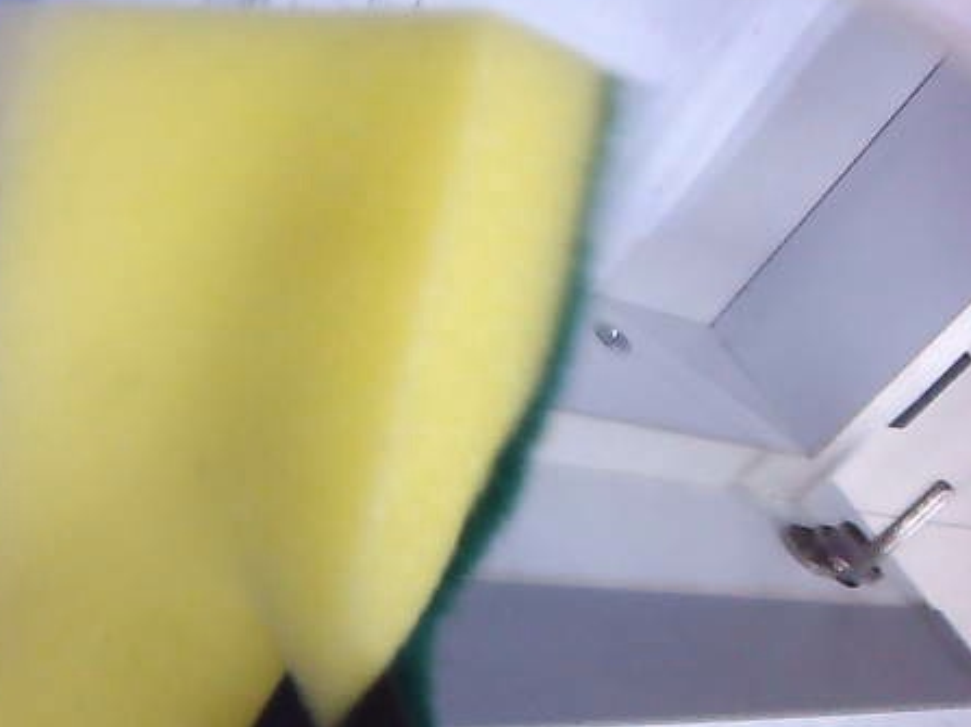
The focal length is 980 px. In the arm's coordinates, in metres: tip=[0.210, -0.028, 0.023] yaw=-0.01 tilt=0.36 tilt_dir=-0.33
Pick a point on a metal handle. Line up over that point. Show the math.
Metal handle: pixel (854, 541)
Going straight down, the gripper lands at: (154, 11)
Offset right in the picture ≈ 0.181 m
Offset up in the picture ≈ -0.168 m
Picture right, in the arm's axes = (cos(yaw), sin(yaw)) = (cos(-0.01), sin(-0.01)) = (1.000, -0.010)
Picture up, in the arm's axes = (-sin(yaw), cos(yaw)) = (0.010, 1.000)
Move = offset right · picture right + offset up · picture up = 0.181 · (1.000, -0.010) + (-0.168) · (0.010, 1.000) = (0.179, -0.170) m
Goal = tip + move = (0.210, -0.028) + (0.179, -0.170) = (0.389, -0.198) m
Length of the move = √(0.179² + (-0.170)²) = 0.247 m
Already lined up (within 0.02 m)? 0.247 ≥ 0.02, so no
